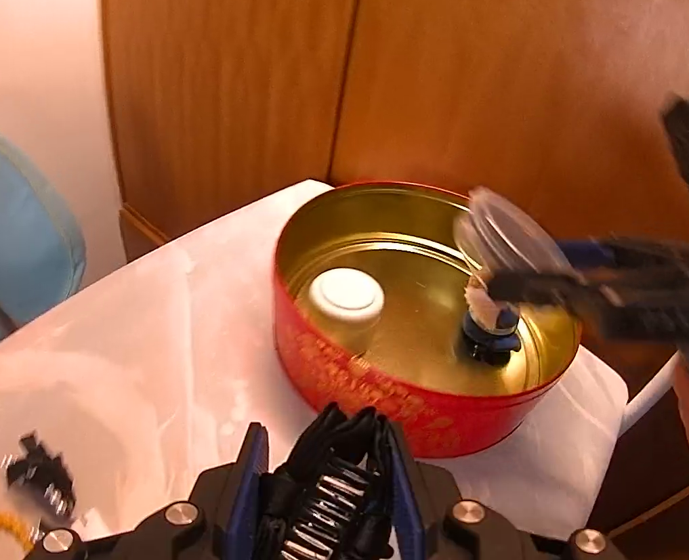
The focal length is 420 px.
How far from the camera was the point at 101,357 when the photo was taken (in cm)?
30.6

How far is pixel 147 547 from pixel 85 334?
330 mm

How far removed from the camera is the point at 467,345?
372mm

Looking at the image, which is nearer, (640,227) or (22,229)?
(640,227)

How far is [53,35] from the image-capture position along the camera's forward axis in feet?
2.173

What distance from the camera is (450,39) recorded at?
0.393m

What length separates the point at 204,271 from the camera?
40.2 centimetres

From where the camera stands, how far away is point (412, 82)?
0.449m

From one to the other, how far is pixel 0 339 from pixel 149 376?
1.901ft

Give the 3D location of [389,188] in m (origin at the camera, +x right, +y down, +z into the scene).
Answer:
(0.046, -0.095, 0.423)

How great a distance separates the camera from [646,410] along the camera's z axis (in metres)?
0.324

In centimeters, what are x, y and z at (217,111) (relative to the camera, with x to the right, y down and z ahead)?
(-20.9, -29.3, 64.6)

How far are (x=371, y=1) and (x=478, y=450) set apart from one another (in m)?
0.491

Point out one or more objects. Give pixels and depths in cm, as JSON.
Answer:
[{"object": "white round jar", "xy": [348, 295], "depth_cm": 31.7}, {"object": "blue fluffy clip", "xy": [490, 329], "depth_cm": 34.8}, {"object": "black clip", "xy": [40, 477], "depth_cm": 19.7}, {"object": "round red tin", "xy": [362, 391], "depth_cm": 25.3}, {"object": "white-covered table", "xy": [164, 322], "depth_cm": 34.6}]

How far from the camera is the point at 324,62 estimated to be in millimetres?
478

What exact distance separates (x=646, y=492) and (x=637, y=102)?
51.7cm

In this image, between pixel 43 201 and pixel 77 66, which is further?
pixel 77 66

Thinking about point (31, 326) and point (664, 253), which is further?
point (31, 326)
